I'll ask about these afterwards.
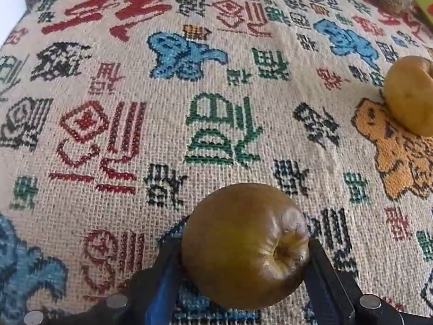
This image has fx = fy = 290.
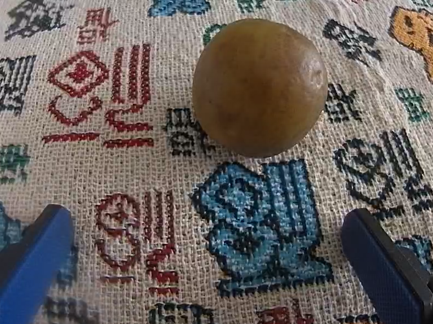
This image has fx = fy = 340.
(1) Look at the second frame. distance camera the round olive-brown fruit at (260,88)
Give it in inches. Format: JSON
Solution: {"answer_in": 4.0}
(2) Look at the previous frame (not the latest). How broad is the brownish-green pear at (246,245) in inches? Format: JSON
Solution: {"answer_in": 1.8}
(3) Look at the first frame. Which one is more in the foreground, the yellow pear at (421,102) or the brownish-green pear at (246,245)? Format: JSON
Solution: {"answer": "brownish-green pear"}
